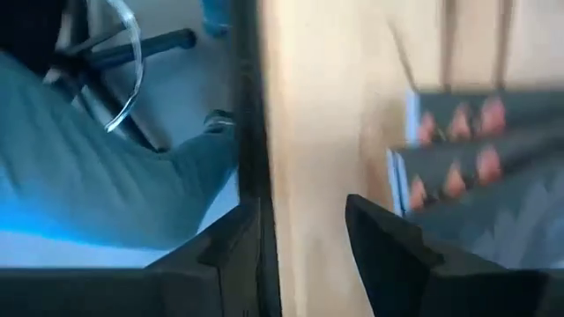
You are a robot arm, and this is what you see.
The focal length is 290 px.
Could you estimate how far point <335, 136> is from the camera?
16.2 cm.

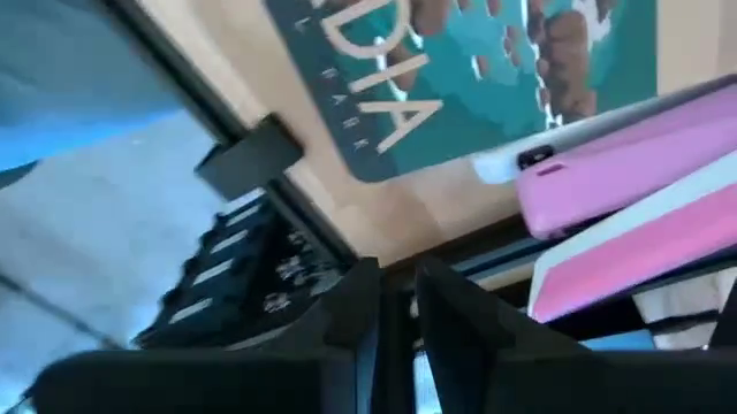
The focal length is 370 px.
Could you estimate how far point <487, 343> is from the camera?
6.0 cm.

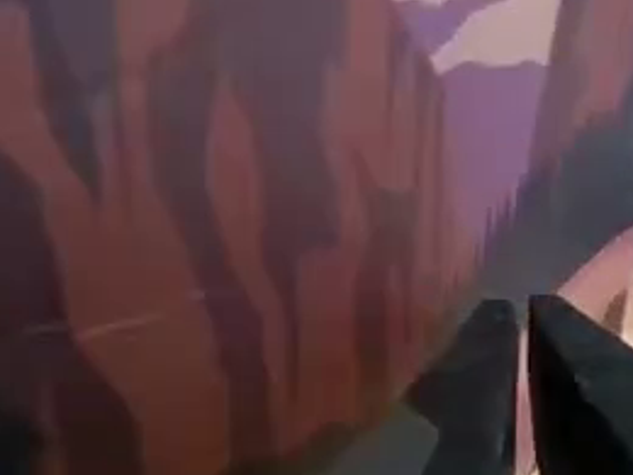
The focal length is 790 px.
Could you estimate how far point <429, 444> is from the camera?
6.5 cm.

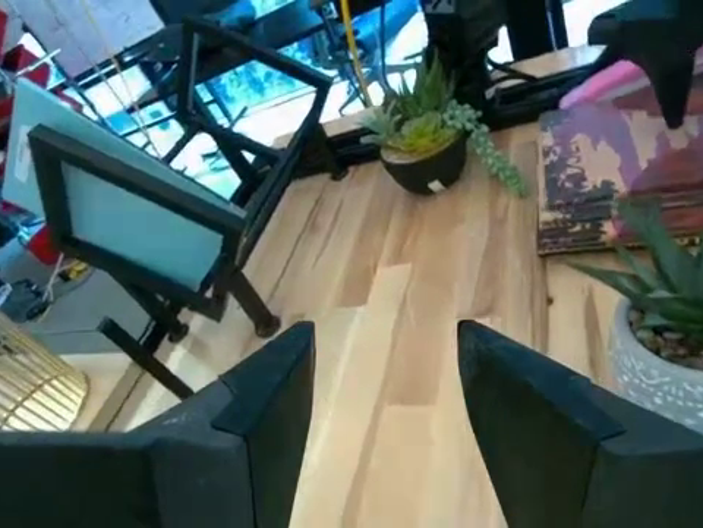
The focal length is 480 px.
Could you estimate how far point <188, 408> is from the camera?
6.6 cm.

